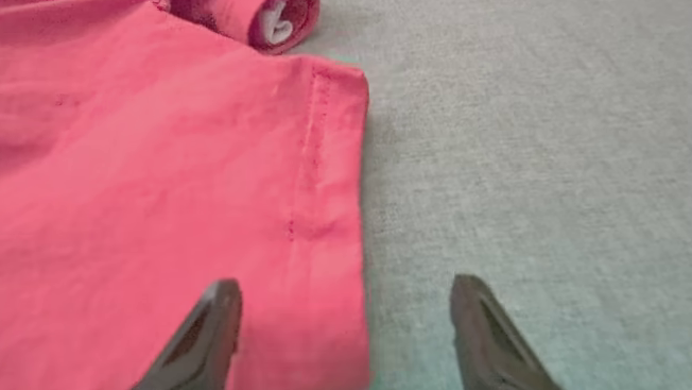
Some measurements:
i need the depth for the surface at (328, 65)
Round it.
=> 18 centimetres, roughly.
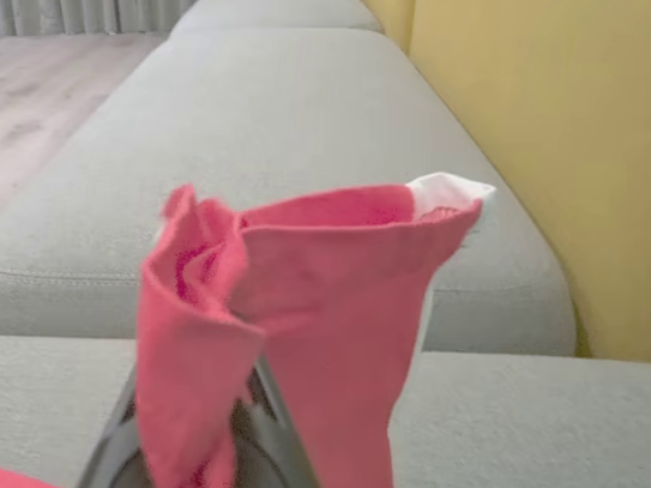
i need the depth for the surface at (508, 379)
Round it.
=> 36 centimetres, roughly.
